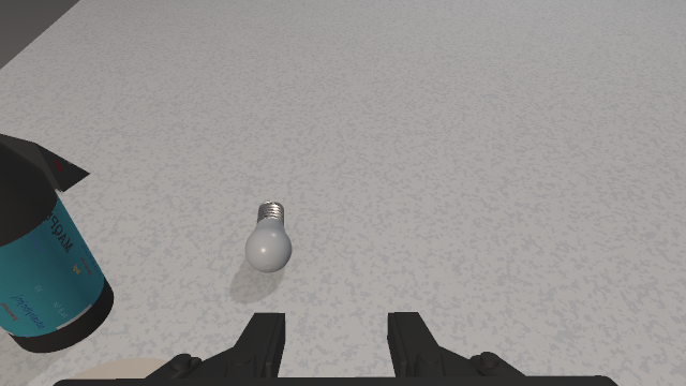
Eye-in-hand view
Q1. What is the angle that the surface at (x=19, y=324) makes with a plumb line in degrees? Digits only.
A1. 0

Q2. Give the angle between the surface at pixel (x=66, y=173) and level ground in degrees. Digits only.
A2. 90

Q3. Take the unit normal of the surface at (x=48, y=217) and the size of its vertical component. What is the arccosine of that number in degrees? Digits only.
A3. 89

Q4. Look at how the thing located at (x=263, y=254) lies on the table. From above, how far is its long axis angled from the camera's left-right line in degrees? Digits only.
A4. 85

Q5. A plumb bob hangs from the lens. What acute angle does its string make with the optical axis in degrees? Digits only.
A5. 51

